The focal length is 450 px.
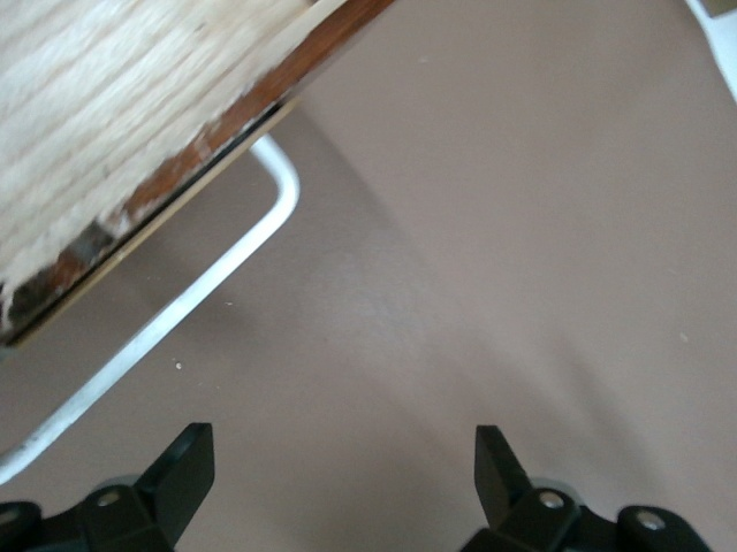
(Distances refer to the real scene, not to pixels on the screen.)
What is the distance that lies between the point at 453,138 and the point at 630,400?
32.5 centimetres

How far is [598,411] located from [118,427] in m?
0.422

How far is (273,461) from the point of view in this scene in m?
0.334

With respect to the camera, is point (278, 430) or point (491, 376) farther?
point (491, 376)

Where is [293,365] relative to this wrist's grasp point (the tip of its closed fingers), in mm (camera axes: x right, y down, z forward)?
(-49, 1, 169)

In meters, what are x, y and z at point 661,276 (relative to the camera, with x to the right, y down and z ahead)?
(0.297, -0.005, 0.454)

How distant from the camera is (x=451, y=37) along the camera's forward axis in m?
0.354

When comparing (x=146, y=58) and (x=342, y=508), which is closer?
(x=146, y=58)

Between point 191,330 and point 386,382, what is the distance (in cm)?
15.4

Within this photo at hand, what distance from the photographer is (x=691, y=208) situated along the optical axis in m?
0.459

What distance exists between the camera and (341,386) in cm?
34.8

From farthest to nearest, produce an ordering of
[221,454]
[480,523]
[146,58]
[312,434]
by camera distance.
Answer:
[480,523], [312,434], [221,454], [146,58]

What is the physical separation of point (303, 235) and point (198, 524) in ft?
0.731

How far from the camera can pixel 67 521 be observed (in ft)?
0.352

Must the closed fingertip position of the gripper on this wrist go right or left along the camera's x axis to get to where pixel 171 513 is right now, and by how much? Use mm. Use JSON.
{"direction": "left", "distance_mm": 45}

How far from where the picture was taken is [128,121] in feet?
0.582

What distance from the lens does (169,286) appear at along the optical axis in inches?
11.84

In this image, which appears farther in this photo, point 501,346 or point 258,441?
point 501,346

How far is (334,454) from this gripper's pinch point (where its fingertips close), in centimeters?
20.1

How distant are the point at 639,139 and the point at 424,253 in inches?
9.97

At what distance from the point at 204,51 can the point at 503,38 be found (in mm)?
279

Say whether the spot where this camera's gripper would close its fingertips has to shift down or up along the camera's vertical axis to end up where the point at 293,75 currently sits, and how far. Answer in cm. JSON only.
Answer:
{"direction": "up", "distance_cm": 12.9}

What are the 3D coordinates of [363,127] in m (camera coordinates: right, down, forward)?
(-0.007, -0.116, 0.337)

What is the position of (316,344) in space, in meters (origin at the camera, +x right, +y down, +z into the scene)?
(-0.042, 0.048, 0.338)

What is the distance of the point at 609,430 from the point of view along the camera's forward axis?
448 millimetres

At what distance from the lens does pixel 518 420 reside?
1.338 feet

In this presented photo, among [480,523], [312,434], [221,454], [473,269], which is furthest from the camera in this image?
[480,523]
